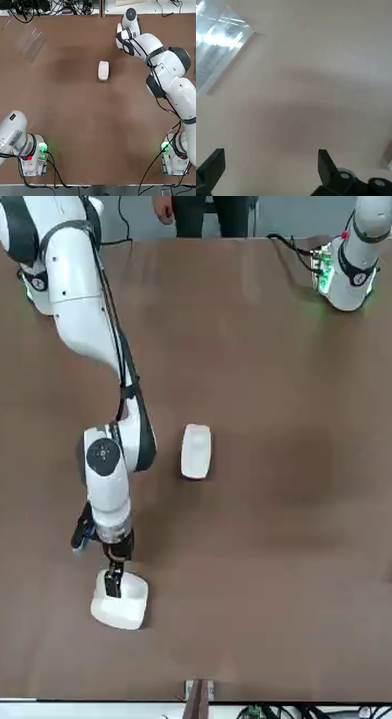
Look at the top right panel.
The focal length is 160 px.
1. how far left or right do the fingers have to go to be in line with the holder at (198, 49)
8.5 inches to the left to line up with the holder at (198, 49).
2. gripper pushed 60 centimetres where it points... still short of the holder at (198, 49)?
no
